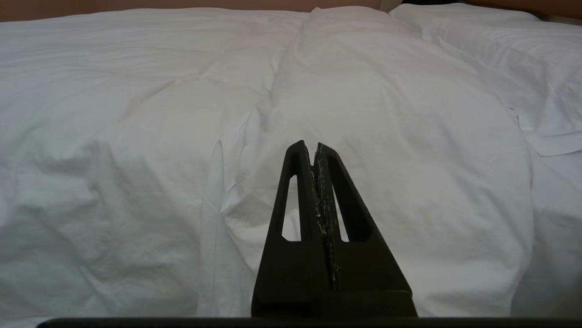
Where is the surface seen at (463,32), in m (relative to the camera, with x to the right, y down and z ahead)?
(0.510, -0.397, 0.875)

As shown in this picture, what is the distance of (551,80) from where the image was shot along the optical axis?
499 mm

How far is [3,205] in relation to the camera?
1.363ft

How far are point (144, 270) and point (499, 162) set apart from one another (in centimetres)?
49.0

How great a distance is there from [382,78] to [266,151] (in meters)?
0.202

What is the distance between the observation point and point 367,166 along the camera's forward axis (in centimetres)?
33.6

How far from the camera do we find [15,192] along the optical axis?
41.8 cm

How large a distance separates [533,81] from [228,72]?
581 mm

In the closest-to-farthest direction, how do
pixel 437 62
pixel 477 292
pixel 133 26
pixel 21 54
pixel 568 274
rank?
pixel 477 292
pixel 568 274
pixel 437 62
pixel 21 54
pixel 133 26

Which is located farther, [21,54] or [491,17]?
[491,17]

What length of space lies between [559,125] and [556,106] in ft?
0.130

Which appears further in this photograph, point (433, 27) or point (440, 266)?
point (433, 27)

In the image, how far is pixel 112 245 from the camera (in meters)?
0.419

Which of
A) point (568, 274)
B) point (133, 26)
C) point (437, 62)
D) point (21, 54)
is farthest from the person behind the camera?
point (133, 26)

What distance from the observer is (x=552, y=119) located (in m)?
0.461

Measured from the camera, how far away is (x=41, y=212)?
1.352ft

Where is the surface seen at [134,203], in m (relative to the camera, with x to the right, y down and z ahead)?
(-0.221, 0.054, 0.405)

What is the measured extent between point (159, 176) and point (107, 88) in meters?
0.233

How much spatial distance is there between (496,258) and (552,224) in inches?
4.84

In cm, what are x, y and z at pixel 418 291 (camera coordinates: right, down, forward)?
(13.4, 13.5, 31.1)

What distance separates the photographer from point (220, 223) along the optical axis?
379mm

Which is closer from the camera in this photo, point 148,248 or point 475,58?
point 148,248

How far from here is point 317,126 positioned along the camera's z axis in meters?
0.348
